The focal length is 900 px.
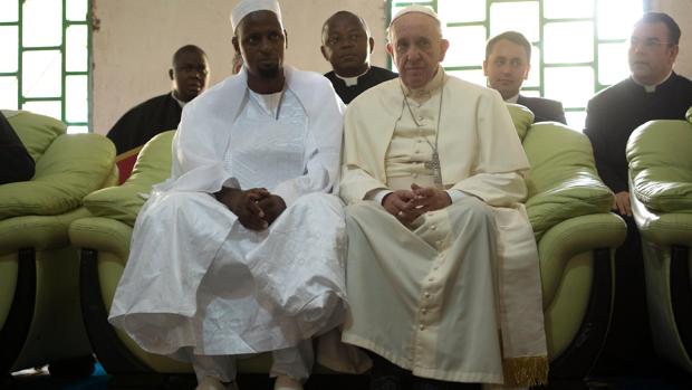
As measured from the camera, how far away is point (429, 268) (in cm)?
339

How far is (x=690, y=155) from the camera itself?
419cm

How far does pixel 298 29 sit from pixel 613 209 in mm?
4473

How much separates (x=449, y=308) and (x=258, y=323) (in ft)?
2.44

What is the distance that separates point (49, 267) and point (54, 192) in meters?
0.35

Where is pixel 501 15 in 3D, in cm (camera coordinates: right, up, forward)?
(146, 168, 841)

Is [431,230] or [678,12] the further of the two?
[678,12]

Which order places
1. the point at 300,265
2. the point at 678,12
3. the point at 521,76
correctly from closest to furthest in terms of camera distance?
1. the point at 300,265
2. the point at 521,76
3. the point at 678,12

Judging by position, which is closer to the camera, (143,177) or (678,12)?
(143,177)

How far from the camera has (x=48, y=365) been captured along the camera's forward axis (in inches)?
178

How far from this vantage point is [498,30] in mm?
8383

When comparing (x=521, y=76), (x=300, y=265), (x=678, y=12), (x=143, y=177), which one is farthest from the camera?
(x=678, y=12)

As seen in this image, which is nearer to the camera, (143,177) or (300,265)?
(300,265)

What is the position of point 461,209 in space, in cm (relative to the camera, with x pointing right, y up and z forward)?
(43, -5, 339)

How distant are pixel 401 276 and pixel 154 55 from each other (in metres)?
5.97

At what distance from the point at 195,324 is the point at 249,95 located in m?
1.31

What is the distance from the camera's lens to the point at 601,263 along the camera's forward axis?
3537 mm

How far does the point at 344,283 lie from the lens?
336 cm

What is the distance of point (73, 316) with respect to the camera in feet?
14.5

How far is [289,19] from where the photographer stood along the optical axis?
8453 millimetres

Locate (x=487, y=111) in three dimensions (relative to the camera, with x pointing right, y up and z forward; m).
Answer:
(0.63, 0.37, 4.00)

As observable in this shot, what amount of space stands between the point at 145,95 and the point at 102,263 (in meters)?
5.08

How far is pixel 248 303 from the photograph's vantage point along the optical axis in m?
3.55
